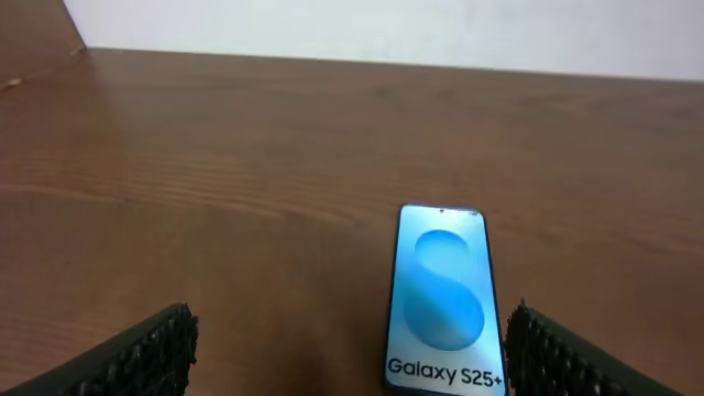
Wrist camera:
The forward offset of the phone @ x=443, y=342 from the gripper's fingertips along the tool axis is 0.09 m.
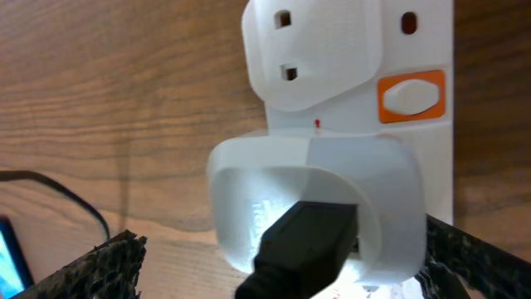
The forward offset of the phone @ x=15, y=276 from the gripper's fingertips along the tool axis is 0.14 m.
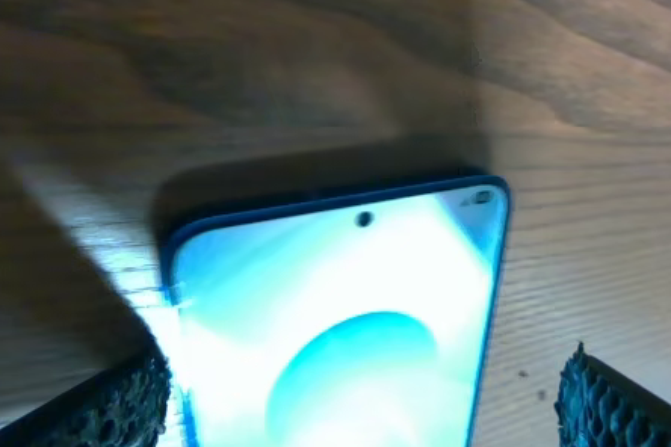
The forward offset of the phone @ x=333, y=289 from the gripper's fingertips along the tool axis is 0.01 m.
